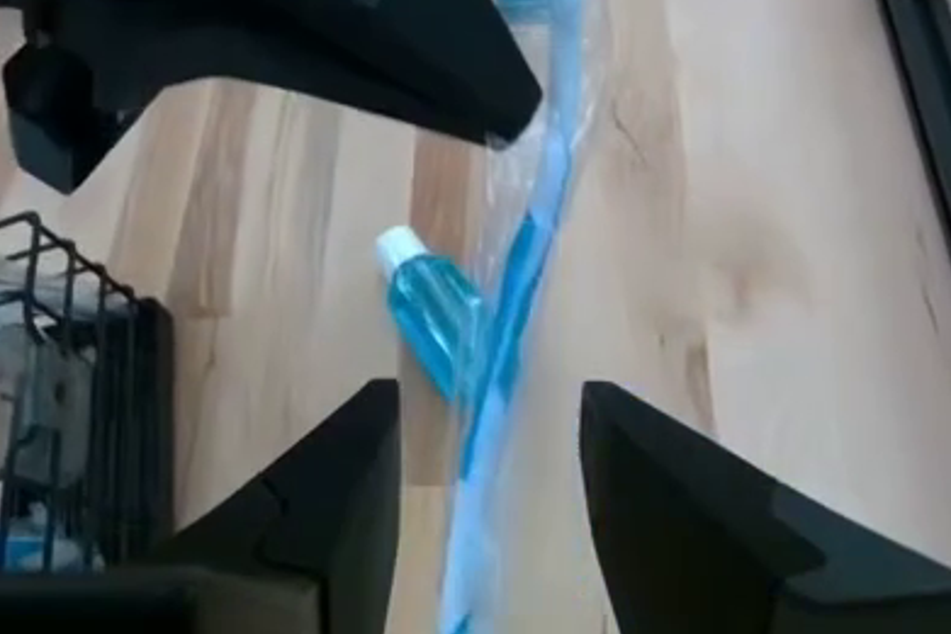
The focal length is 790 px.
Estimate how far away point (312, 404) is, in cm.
36.0
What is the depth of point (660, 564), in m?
0.078
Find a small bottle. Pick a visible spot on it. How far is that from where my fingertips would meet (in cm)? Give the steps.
Where the fingertips would meet: at (492, 412), depth ≈ 10.9 cm
Small bottle: at (434, 299), depth ≈ 34.6 cm
Ahead = object depth - fingertip depth = 34.6 - 10.9 = 23.7 cm
Right of the fingertips ≈ -0.2 cm
Down from the fingertips ≈ -0.9 cm
Distance = √(ahead² + right² + down²) = √(23.7² + (-0.2)² + (-0.9)²) = 23.7 cm
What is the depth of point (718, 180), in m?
0.354
